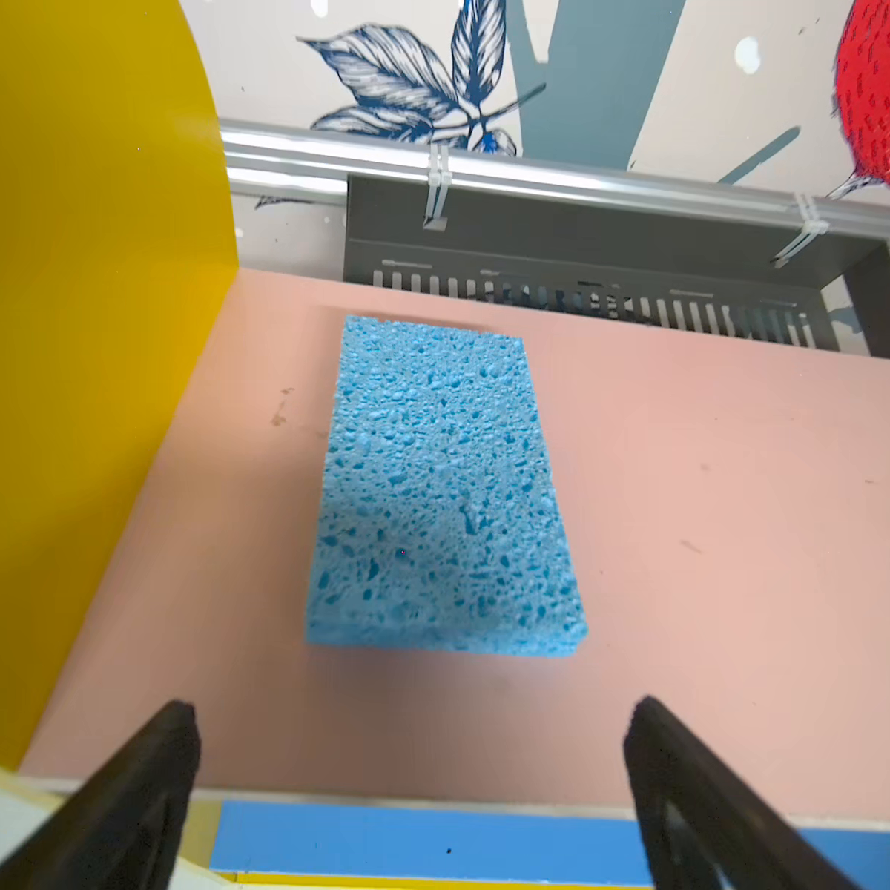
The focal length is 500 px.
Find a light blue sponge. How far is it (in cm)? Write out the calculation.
Position in the image: (442, 495)
Opposite edges: (324, 479), (556, 498)
Apparent span = √((556 − 324)² + (498 − 479)²) = 233 px
Actual span ≈ 7.3 cm
Depth = focal length × actual span / apparent span = 500 × 7.3 / 233 = 15.7 cm
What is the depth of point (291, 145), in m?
0.325
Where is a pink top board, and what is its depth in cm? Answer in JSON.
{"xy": [779, 502], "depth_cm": 19.5}
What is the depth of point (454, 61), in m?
0.340
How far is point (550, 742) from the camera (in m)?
0.130
